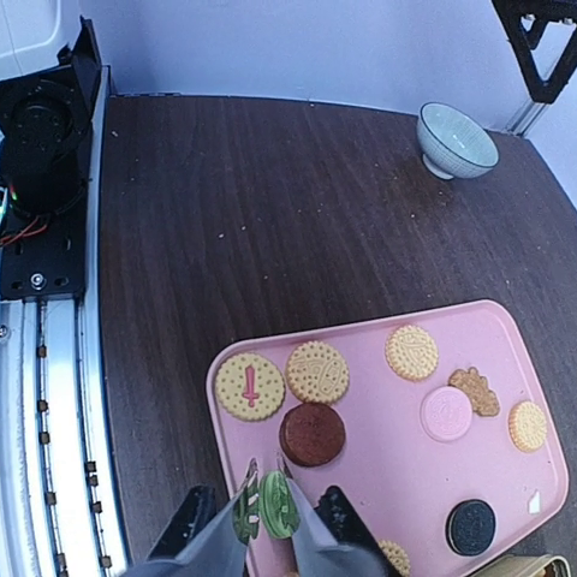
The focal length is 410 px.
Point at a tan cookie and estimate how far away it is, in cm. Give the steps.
Pixel: (249, 387)
Opposite edges: (215, 387), (284, 387)
Apparent size = 284 - 215 = 69 px
Physical size ~ 4.8 cm
Distance from the camera = focal length * physical size / apparent size = 410 * 4.8 / 69 = 28.5 cm
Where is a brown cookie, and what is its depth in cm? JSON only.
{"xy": [314, 438], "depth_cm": 25.5}
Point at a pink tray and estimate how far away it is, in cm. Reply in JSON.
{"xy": [402, 477], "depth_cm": 26.7}
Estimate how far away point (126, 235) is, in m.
0.323
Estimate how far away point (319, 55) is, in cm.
48.0
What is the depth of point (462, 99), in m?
0.579
